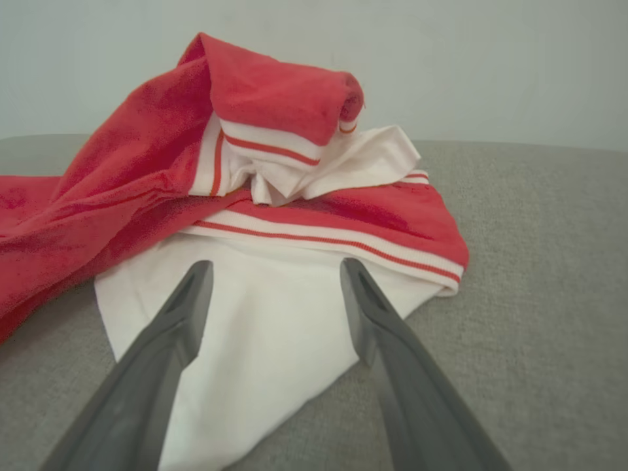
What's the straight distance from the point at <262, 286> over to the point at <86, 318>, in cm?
9.2 centimetres
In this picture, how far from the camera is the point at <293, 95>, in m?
0.154 metres
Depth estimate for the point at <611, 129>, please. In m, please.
0.365 metres
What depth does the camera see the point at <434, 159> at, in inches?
10.1 inches
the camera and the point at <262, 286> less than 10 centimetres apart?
no
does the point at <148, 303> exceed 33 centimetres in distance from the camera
no
